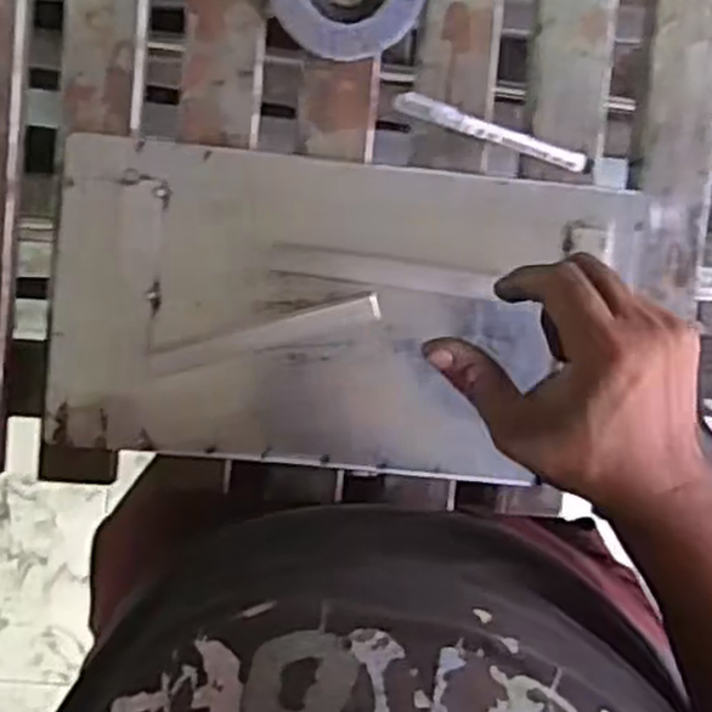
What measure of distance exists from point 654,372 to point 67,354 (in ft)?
1.18

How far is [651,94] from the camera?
592 millimetres

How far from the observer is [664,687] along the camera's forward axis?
1.389 ft

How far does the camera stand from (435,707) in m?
0.34

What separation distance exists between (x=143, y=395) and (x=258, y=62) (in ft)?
0.75

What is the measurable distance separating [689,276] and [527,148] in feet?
0.46

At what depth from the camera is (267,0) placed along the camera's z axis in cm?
55.7

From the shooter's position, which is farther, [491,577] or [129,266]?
[129,266]

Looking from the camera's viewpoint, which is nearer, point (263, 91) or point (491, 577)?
point (491, 577)

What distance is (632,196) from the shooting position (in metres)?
0.59

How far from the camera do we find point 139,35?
22.09 inches

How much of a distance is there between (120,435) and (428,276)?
8.91 inches

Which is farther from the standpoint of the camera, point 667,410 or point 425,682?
point 667,410

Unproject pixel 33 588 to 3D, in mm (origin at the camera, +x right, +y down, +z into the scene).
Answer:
(-540, 390, 1449)

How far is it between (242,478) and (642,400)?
0.27 meters

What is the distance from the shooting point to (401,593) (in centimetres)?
40.3

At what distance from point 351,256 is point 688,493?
25.2cm

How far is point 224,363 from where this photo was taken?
0.57m

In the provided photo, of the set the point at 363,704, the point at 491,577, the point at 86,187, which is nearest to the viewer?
the point at 363,704

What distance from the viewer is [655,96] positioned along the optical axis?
59.0cm

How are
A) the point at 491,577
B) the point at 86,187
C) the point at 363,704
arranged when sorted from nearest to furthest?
the point at 363,704
the point at 491,577
the point at 86,187

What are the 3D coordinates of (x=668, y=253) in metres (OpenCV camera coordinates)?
(0.210, -0.069, 0.596)

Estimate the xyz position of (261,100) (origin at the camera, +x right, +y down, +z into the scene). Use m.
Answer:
(-0.061, -0.166, 0.568)
